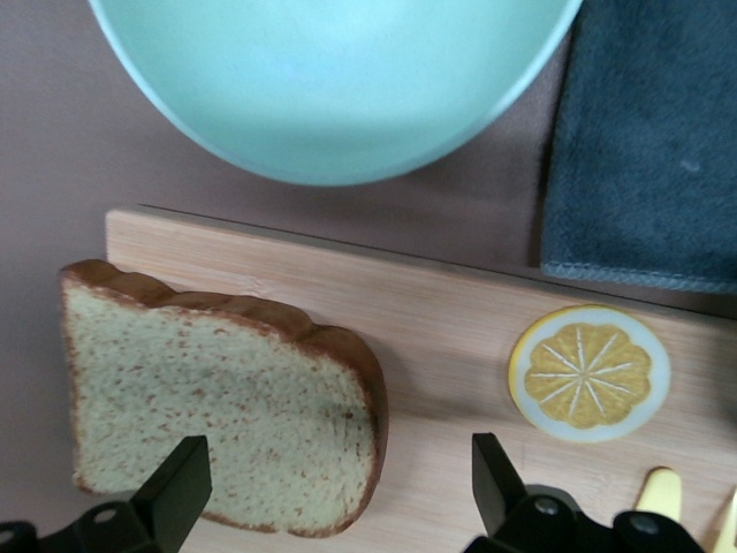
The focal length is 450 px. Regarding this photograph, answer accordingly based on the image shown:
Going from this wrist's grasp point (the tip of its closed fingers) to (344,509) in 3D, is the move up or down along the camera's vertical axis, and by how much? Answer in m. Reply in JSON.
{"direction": "down", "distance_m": 0.040}

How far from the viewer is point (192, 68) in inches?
5.41

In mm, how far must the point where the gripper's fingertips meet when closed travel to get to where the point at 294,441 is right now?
33

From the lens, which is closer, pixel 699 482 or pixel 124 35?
pixel 124 35

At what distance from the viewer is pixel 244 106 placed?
0.142 meters

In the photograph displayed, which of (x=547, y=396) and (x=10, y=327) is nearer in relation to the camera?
(x=547, y=396)

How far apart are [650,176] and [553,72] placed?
0.049 m

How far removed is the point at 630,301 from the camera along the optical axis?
165 mm

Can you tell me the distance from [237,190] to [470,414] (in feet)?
0.440

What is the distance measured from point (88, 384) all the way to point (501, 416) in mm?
179

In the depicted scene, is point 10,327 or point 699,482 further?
point 10,327

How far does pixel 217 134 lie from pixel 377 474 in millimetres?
144

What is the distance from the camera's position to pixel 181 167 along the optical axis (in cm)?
18.4

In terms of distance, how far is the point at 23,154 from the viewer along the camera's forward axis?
193mm

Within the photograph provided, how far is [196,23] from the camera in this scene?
0.141 meters

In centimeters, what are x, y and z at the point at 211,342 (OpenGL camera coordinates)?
(-6.4, -2.6, -17.9)

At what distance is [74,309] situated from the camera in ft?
0.597

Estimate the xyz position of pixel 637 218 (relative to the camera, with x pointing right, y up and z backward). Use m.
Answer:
(0.093, 0.021, -0.155)

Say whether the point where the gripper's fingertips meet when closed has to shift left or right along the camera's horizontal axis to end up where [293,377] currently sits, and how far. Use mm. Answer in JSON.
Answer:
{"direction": "left", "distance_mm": 20}

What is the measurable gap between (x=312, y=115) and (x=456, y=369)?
111 millimetres

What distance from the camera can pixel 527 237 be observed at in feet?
0.556

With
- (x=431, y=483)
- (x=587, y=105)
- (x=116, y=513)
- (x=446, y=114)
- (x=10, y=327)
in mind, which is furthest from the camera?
(x=10, y=327)

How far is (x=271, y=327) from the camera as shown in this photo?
6.74 inches

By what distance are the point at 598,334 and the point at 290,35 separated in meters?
0.153

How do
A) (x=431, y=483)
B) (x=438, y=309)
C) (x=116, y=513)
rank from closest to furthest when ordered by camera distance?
(x=116, y=513) → (x=438, y=309) → (x=431, y=483)

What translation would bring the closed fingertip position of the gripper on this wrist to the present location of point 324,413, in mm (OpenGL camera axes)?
(-8, 6, -14)

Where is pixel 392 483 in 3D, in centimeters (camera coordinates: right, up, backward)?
(1.0, -9.5, -20.5)
